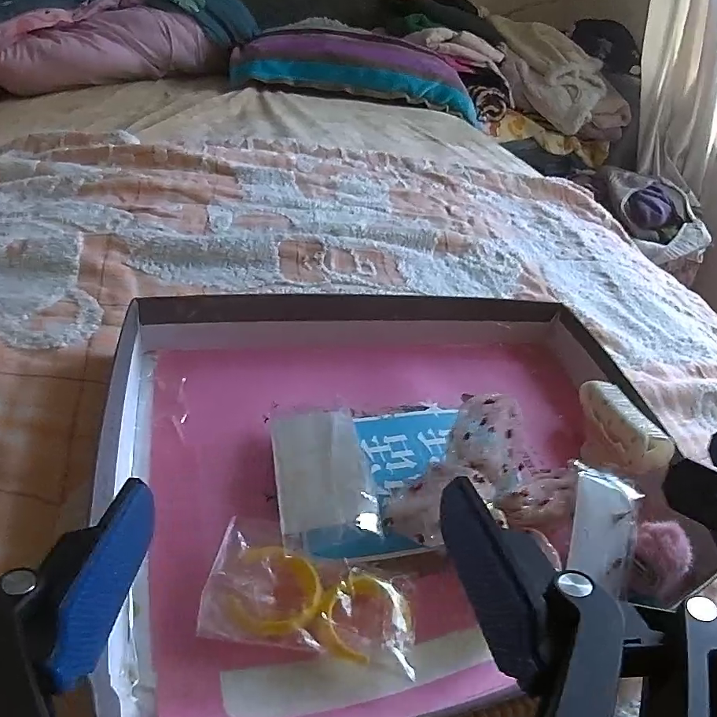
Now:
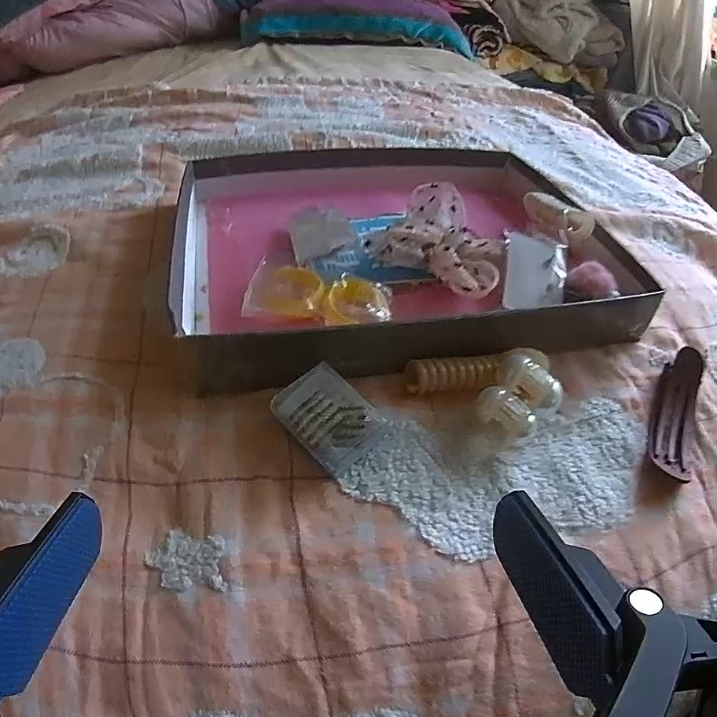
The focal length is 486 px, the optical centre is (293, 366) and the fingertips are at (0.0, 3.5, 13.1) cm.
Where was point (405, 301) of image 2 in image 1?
[432, 593]
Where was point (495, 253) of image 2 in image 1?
[559, 513]
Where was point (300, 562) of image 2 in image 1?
out of view
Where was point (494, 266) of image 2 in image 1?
[552, 527]
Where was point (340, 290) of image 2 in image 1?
[346, 606]
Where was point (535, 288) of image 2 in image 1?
[601, 561]
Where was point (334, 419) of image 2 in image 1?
out of view
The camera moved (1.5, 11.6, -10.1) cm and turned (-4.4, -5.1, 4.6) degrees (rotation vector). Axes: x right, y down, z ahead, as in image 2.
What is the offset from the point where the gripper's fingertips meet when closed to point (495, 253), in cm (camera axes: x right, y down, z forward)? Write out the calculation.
Same point in image 1: (559, 513)
Lens distortion: too large to triangulate
Estimated depth ~ 28.9 cm
Right of the camera ~ 13.1 cm
Down from the camera ~ -7.3 cm
From the fingertips = (right, down, depth) - fingertips = (13.1, -7.3, 28.9) - (0.0, 3.5, 13.1) = (13.1, -10.8, 15.8) cm
Between the fingers? no
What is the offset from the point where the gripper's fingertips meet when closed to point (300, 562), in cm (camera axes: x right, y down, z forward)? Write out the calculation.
Same point in image 1: out of view, so can't triangulate
Estimated depth ~ 18.6 cm
Right of the camera ~ 0.3 cm
Down from the camera ~ 8.0 cm
From the fingertips = (right, down, depth) - fingertips = (0.3, 8.0, 18.6) - (0.0, 3.5, 13.1) = (0.3, 4.5, 5.5) cm
Between the fingers? no
